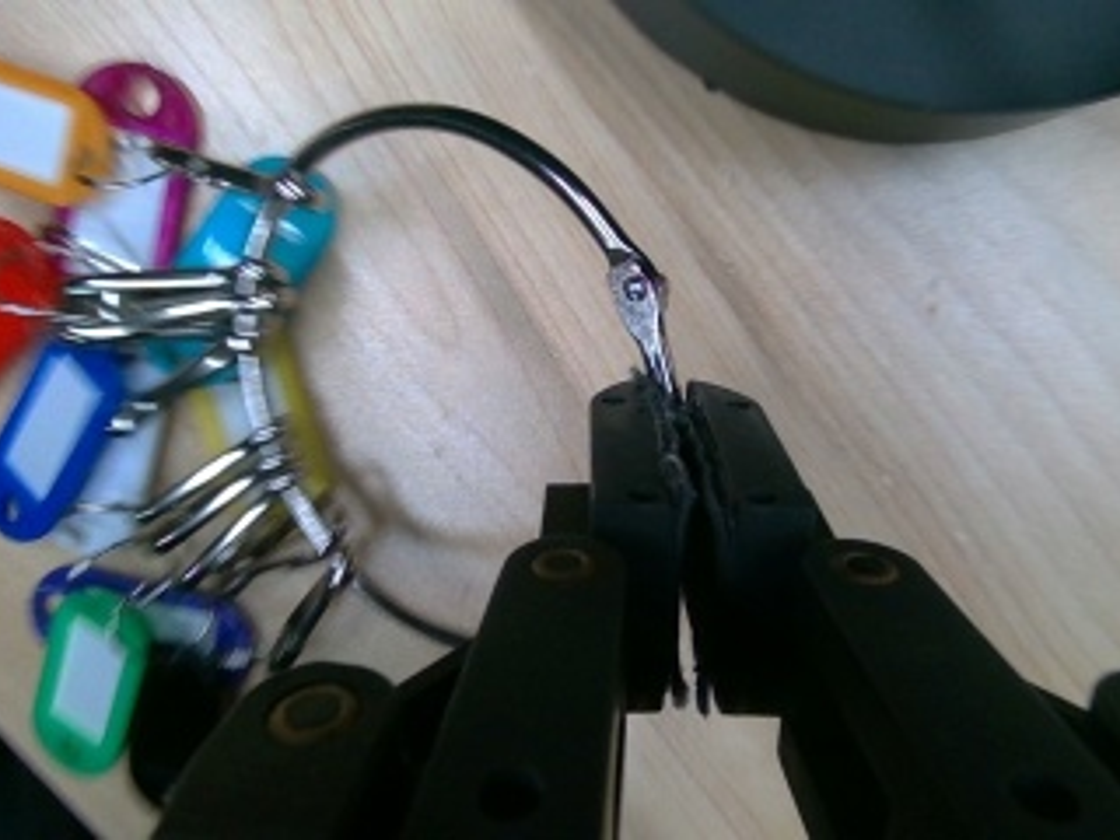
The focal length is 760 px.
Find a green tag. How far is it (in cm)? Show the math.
Location: (96, 635)
Edges: (64, 764), (113, 592)
Apparent span = sqrt((113 - 64)**2 + (764 - 592)**2) = 179 px
Actual span ~ 3.8 cm
Distance from the camera = focal length * actual span / apparent span = 760 * 3.8 / 179 = 16.1 cm
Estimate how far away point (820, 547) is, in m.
0.077
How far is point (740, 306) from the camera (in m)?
0.145
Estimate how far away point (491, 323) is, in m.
0.147
